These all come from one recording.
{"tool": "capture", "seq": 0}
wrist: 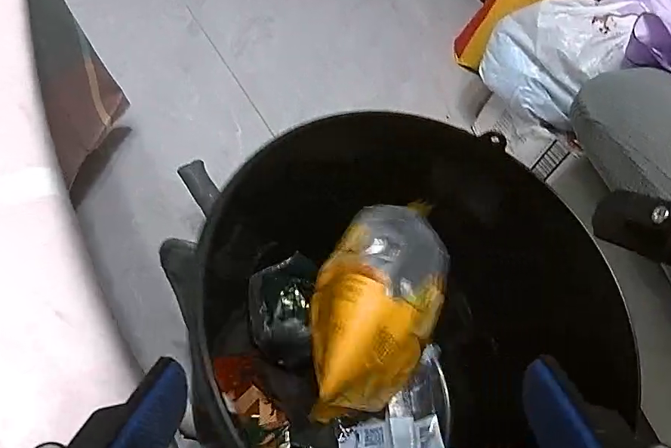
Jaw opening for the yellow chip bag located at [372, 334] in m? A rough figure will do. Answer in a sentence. The physical width of the yellow chip bag located at [372, 334] comes out to 0.07 m.
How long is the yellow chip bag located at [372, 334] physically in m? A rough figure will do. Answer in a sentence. The overall length of the yellow chip bag located at [372, 334] works out to 0.12 m.
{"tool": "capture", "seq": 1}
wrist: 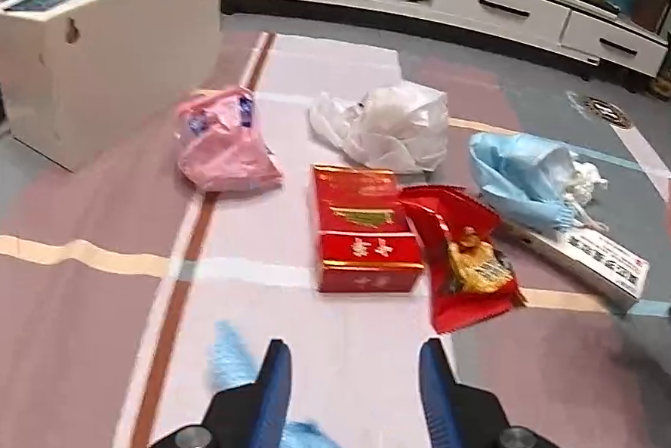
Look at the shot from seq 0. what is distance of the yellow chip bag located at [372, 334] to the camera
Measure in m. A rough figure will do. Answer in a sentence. The distance from the camera to the yellow chip bag located at [372, 334] comes out to 0.22 m.
